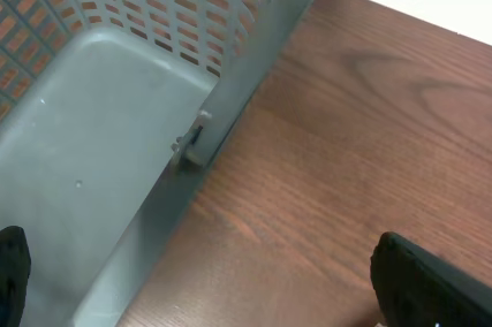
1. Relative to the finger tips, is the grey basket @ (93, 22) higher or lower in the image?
Higher
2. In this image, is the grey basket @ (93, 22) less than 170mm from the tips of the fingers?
Nope
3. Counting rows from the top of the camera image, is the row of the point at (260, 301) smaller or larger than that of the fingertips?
Larger
